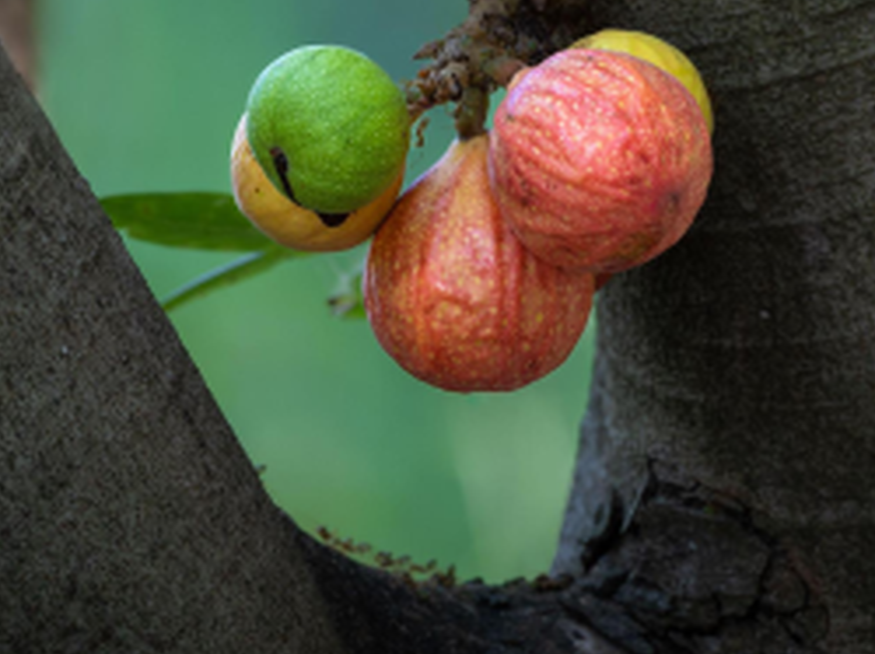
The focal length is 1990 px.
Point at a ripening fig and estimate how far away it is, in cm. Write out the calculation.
Location: (467, 285)
Edge pixels: (407, 190), (530, 382)
Apparent span = √((530 − 407)² + (382 − 190)²) = 228 px
True span ≈ 3.2 cm
Distance = focal length × true span ÷ apparent span = 1990 × 3.2 ÷ 228 = 27.9 cm
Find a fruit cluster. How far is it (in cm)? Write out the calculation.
Location: (484, 197)
Edge pixels: (243, 211), (708, 180)
Apparent span = √((708 − 243)² + (211 − 180)²) = 466 px
True span ≈ 6.2 cm
Distance = focal length × true span ÷ apparent span = 1990 × 6.2 ÷ 466 = 26.5 cm
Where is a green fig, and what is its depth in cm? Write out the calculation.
Location: (327, 127)
Edge pixels: (285, 54), (369, 201)
Apparent span = √((369 − 285)² + (201 − 54)²) = 169 px
True span ≈ 2.2 cm
Distance = focal length × true span ÷ apparent span = 1990 × 2.2 ÷ 169 = 25.9 cm
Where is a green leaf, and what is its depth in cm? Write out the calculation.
Location: (183, 222)
Edge pixels: (99, 204), (278, 246)
Apparent span = √((278 − 99)² + (246 − 204)²) = 184 px
True span ≈ 3.2 cm
Distance = focal length × true span ÷ apparent span = 1990 × 3.2 ÷ 184 = 34.6 cm
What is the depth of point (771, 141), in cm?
29.8
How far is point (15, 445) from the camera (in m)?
0.26
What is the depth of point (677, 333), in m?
0.32
